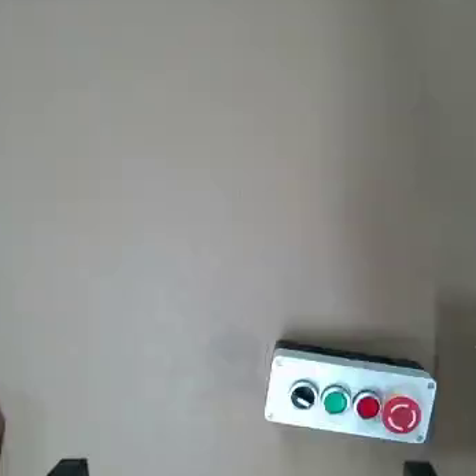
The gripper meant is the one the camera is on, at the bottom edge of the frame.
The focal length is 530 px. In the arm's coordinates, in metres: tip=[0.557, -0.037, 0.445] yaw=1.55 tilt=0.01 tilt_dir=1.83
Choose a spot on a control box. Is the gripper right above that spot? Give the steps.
Control box: at (349, 399)
Where the gripper would land: (273, 292)
Error right in the image ≈ 0.076 m
Error up in the image ≈ -0.100 m
Image right, in the arm's axes = (cos(yaw), sin(yaw)) = (cos(1.55), sin(1.55)) = (0.021, 1.000)
Image up, in the arm's axes = (-sin(yaw), cos(yaw)) = (-1.000, 0.021)
Move = error right × image right + error up × image up = 0.076 × (0.021, 1.000) + (-0.100) × (-1.000, 0.021) = (0.102, 0.074) m
New position = tip + move = (0.557, -0.037) + (0.102, 0.074) = (0.659, 0.037) m
Distance to move = √(0.102² + 0.074²) = 0.126 m
Lined up (within 0.02 m)? 0.126 ≥ 0.02, so no
